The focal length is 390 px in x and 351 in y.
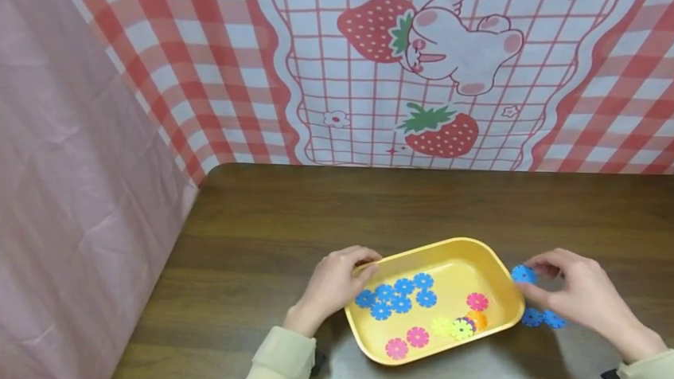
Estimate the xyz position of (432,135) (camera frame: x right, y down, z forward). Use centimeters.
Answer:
(17.4, -10.7, 69.9)

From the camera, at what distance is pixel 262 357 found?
451 mm

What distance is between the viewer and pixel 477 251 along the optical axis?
0.612 metres

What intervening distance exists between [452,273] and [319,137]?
367 millimetres

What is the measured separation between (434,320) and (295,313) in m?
0.219

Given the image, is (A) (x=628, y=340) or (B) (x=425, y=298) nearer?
(A) (x=628, y=340)

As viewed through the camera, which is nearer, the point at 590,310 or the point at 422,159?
the point at 590,310

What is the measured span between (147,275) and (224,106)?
343mm

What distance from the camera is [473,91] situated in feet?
1.961

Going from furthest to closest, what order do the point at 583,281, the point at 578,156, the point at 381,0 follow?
1. the point at 578,156
2. the point at 381,0
3. the point at 583,281

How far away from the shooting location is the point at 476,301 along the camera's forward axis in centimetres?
58.4

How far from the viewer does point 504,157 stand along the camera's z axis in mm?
727

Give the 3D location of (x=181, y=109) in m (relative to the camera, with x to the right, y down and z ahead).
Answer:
(-0.275, -0.156, 0.709)

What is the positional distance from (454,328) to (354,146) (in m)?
0.401

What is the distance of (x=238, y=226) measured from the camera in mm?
727

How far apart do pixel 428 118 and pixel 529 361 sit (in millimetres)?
441

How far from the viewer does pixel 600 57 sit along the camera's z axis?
1.789 feet

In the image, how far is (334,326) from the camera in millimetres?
579

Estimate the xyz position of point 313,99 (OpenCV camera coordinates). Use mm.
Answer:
(-38, -167, 659)

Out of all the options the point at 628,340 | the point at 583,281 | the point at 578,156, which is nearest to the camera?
the point at 628,340

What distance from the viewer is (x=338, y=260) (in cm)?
52.7

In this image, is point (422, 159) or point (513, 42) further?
point (422, 159)

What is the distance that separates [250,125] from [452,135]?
375 millimetres
